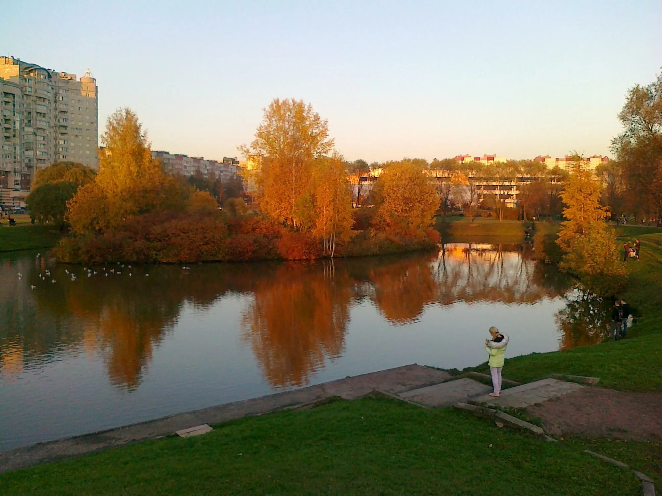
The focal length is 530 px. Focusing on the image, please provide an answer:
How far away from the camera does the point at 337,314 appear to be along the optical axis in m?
25.1

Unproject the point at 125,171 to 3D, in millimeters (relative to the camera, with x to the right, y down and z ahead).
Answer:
(-18287, -6804, 47406)

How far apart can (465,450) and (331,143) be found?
46435 millimetres

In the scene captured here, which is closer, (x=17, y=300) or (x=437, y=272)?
(x=17, y=300)

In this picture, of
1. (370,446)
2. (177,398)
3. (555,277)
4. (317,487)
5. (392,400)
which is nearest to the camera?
(317,487)

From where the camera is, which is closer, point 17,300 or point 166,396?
point 166,396

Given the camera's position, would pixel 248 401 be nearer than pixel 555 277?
Yes

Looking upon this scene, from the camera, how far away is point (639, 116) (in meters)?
34.0

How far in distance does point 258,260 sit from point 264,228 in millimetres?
3524

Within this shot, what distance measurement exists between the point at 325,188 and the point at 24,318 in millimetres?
29233

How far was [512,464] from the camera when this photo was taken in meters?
7.39

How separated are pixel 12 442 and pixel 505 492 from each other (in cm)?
991

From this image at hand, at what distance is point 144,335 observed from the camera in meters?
20.6

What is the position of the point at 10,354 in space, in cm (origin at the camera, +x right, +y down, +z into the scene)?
(-1061, 352, 1758)

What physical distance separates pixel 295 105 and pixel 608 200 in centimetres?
4729

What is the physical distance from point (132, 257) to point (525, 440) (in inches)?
1605

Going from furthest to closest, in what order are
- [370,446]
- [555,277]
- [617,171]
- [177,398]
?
[617,171] > [555,277] > [177,398] > [370,446]

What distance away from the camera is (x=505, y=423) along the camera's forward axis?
878 centimetres

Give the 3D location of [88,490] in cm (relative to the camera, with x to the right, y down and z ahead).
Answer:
(-293, 293, 642)

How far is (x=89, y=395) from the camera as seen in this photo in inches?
551

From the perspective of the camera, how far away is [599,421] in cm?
899

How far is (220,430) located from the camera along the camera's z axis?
9398 millimetres

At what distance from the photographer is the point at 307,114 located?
166 feet
